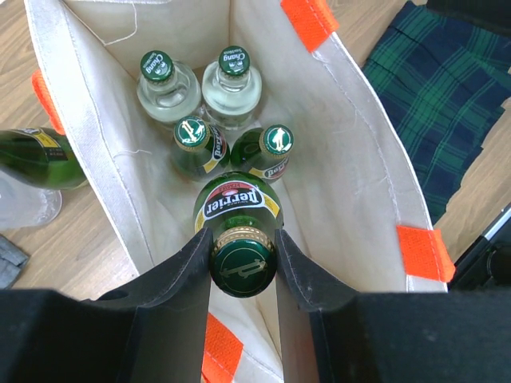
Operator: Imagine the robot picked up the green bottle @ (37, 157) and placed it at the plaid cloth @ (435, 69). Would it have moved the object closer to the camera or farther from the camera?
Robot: farther
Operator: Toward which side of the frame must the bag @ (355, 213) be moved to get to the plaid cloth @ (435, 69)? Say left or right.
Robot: right
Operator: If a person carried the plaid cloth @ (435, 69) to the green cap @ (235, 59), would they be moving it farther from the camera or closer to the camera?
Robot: closer
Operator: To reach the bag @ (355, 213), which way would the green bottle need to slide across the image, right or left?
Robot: right
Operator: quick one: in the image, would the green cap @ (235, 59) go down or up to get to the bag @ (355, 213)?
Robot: down
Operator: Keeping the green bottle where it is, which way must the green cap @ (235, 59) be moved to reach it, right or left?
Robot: left
